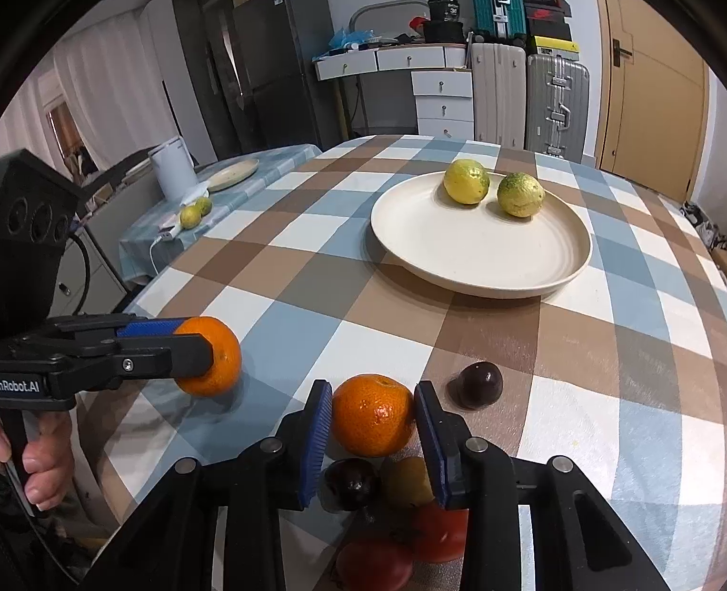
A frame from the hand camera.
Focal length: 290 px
sensor-to-surface at (508,194) distance - 24 cm
distance from camera to the surface at (520,157) - 41 cm
the surface at (433,368) depth - 17 cm
viewer distance to the surface at (507,306) - 19 cm
camera range to the surface at (261,421) - 16 cm
the surface at (205,284) observed depth - 27 cm
depth reading for the surface at (435,233) - 26 cm
